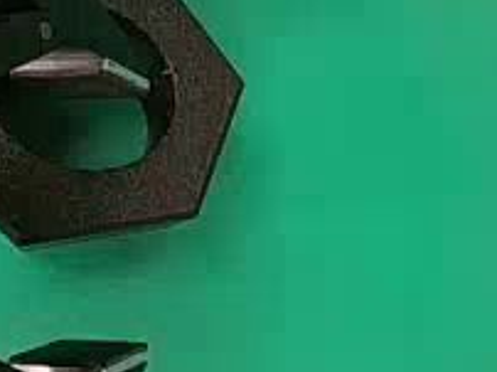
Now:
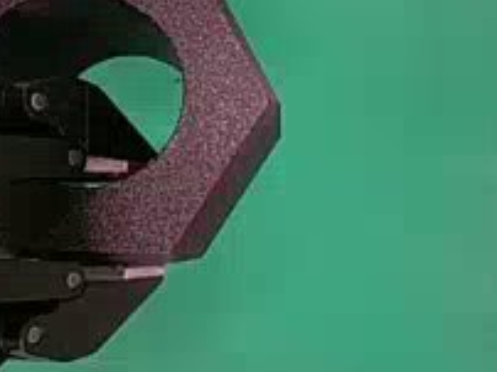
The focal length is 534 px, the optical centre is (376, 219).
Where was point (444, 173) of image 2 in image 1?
out of view
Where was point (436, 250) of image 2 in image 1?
out of view
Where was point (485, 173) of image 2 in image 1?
out of view
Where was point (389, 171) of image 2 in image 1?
out of view
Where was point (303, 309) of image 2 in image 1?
out of view
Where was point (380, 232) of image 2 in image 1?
out of view
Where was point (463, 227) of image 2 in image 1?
out of view
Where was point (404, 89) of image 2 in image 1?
out of view
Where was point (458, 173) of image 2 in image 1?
out of view
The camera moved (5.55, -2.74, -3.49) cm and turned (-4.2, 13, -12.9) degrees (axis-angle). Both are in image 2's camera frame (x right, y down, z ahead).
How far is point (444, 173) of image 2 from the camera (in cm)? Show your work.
Same point in image 1: out of view, so can't triangulate
Estimated depth ≈ 46.3 cm
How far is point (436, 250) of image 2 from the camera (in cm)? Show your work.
Same point in image 1: out of view, so can't triangulate
Estimated depth ≈ 46.7 cm
